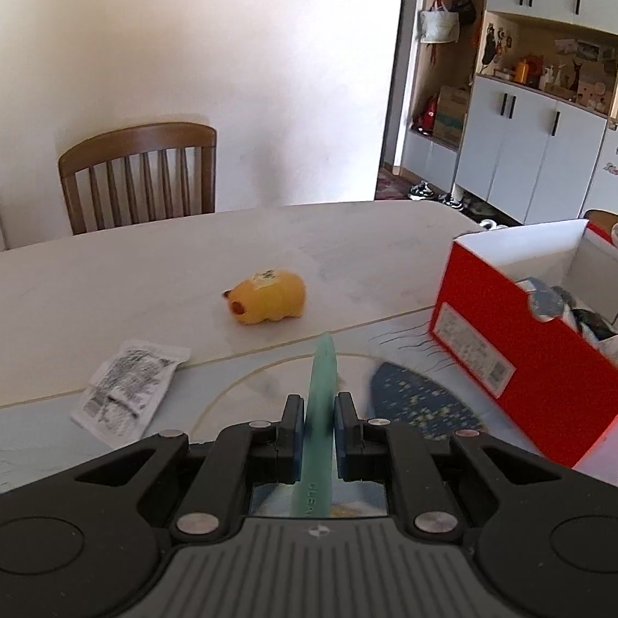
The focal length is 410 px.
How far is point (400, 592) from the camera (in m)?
0.04
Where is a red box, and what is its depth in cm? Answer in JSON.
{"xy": [561, 391], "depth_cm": 26.6}
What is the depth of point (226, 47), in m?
0.95
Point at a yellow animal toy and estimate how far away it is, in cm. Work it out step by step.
Location: (272, 296)
Edges: (229, 304), (305, 289)
Span in pixels = sqrt((305 - 229)^2 + (304 - 289)^2) = 77 px
Actual span ≈ 7.3 cm
Depth = focal length * actual span / span in pixels = 410 * 7.3 / 77 = 38.9 cm
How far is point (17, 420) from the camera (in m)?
0.26
